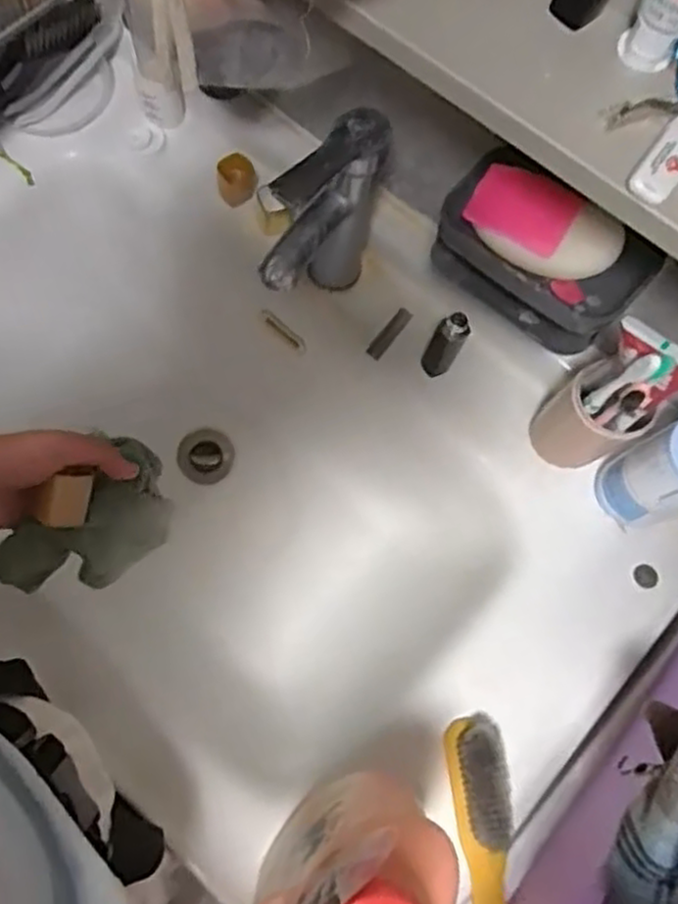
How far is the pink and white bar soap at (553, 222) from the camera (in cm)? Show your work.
Edges: (474, 185), (609, 269)
Actual size ≈ 9.7 cm
Apparent size = √((609 - 474)² + (269 - 185)²) = 159 px
Focal length ≈ 730 px
Depth = focal length · actual size / apparent size = 730 · 9.7 / 159 = 44.5 cm
